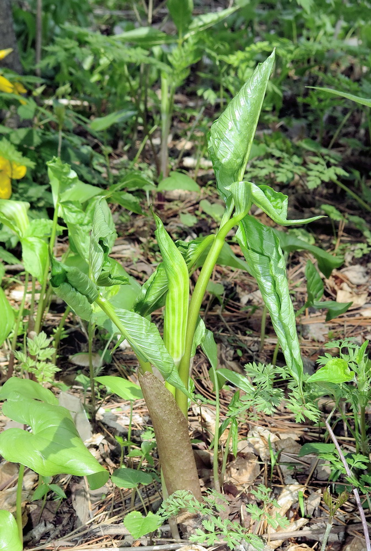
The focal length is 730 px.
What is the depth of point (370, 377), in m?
0.575
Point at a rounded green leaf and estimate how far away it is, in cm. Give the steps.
Position in the image: (121, 387)
Endpoints: (95, 377), (142, 396)
Size in the image = sqrt((142 - 95)^2 + (396 - 377)^2) = 51 px
True size: about 4.3 cm
Depth = focal length * true size / size in the image = 730 * 4.3 / 51 = 61.5 cm
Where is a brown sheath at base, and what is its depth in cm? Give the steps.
Position in the image: (171, 437)
Endpoints: (148, 371), (198, 500)
Size in the image = sqrt((198 - 148)^2 + (500 - 371)^2) = 138 px
True size: about 10.7 cm
Depth = focal length * true size / size in the image = 730 * 10.7 / 138 = 56.6 cm
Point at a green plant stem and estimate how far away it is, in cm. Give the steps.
Position in the image: (197, 308)
Endpoints: (180, 409), (226, 222)
Size in the image = sqrt((226 - 180)^2 + (409 - 222)^2) = 193 px
True size: about 14.6 cm
Depth = focal length * true size / size in the image = 730 * 14.6 / 193 = 55.2 cm
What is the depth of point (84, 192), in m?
0.770
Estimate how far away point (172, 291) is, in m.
0.546
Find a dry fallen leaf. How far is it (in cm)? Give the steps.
Position in the image: (243, 469)
Endpoints: (230, 480), (257, 458)
Size in the image = sqrt((257 - 230)^2 + (480 - 458)^2) = 35 px
True size: about 3.1 cm
Depth = focal length * true size / size in the image = 730 * 3.1 / 35 = 64.7 cm
